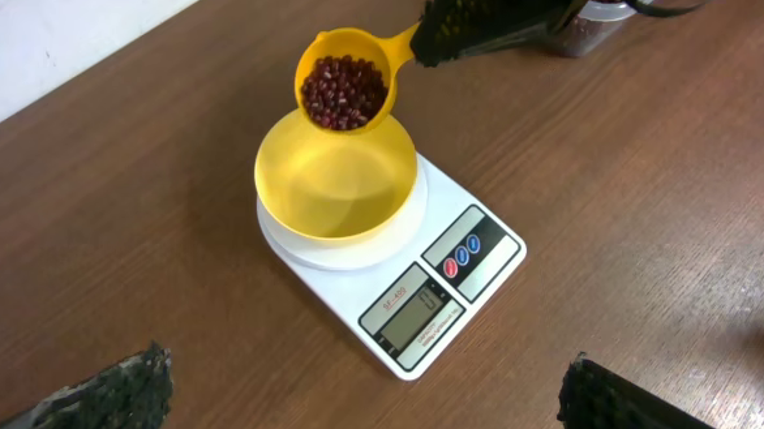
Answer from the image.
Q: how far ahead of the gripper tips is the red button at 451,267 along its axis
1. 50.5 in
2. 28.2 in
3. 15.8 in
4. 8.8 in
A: 4
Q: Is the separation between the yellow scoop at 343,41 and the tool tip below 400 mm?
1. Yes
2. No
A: 1
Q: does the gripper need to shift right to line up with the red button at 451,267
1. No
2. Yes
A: 2
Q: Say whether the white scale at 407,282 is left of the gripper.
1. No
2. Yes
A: 1
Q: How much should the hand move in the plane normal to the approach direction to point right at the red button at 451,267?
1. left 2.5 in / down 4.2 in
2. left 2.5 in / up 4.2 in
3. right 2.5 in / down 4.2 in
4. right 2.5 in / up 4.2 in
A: 3
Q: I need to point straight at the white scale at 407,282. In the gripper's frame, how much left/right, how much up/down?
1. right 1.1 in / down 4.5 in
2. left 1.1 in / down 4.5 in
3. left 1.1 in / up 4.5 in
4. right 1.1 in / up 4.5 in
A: 1
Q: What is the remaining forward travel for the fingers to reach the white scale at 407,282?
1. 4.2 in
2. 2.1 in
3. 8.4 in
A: 3
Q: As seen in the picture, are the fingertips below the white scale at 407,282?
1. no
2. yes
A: 2
